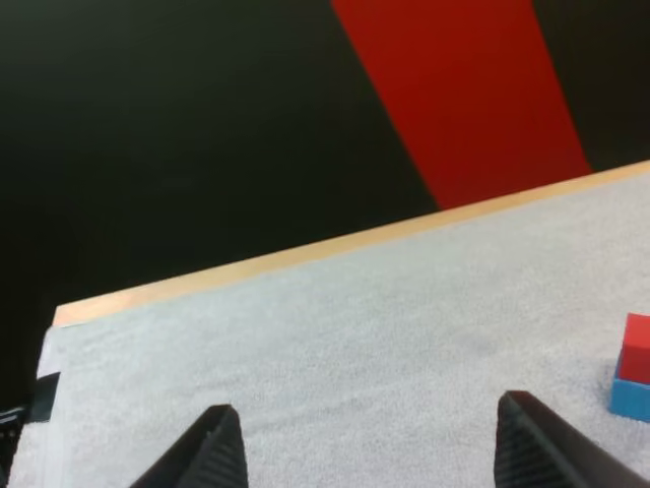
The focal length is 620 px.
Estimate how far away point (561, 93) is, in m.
0.871
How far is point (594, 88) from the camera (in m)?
0.874
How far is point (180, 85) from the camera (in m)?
0.790
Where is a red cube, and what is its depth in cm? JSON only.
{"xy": [635, 356], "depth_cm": 48.4}
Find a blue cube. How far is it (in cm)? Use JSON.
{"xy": [631, 397], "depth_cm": 49.9}
